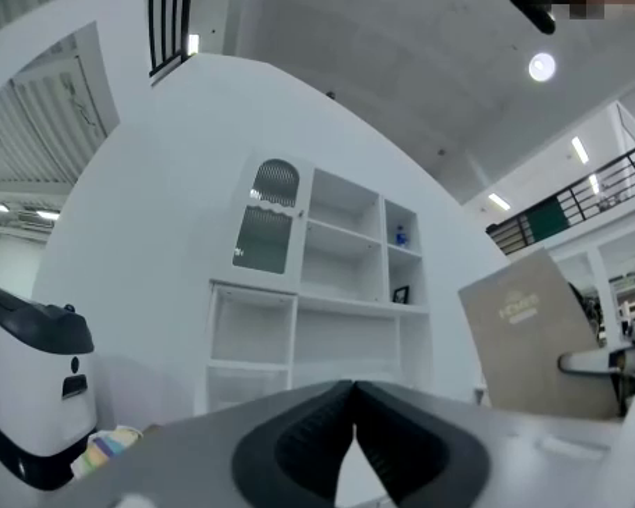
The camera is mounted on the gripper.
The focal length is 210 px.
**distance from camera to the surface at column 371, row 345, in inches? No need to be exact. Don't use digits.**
Forty-two inches

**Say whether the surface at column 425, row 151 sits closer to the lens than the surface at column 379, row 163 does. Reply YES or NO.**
NO

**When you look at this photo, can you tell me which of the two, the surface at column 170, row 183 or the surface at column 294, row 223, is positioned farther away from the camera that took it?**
The surface at column 170, row 183

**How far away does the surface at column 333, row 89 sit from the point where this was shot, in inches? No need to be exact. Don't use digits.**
One hundred forty-five inches

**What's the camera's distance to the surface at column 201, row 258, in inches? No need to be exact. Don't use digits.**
Forty inches

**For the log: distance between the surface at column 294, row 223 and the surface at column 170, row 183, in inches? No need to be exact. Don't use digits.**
Thirty-three inches

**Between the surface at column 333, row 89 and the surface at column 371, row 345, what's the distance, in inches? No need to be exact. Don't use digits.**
One hundred eighty-one inches

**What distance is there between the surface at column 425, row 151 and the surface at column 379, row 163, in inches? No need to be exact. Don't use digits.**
One hundred fifty-three inches

